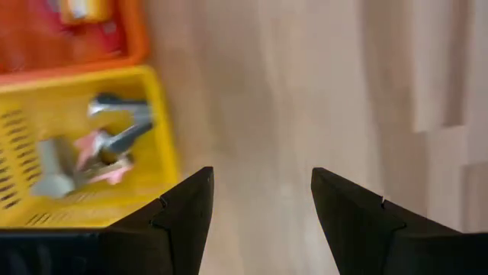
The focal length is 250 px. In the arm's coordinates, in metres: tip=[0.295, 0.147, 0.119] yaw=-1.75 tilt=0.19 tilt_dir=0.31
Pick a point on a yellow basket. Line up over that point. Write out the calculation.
Yellow basket: at (44, 105)
Where the gripper would land: (268, 137)
Offset right in the image ≈ -0.193 m
Offset up in the image ≈ 0.030 m
Image right, in the arm's axes = (cos(yaw), sin(yaw)) = (cos(-1.75), sin(-1.75)) = (-0.178, -0.984)
Image up, in the arm's axes = (-sin(yaw), cos(yaw)) = (0.984, -0.178)
Move = offset right * image right + offset up * image up = -0.193 * (-0.178, -0.984) + 0.030 * (0.984, -0.178) = (0.064, 0.185) m
New position = tip + move = (0.295, 0.147) + (0.064, 0.185) = (0.359, 0.332) m
Length of the move = sqrt(0.064^2 + 0.185^2) = 0.196 m
Lined up already (within 0.02 m)? 0.196 >= 0.02, so no
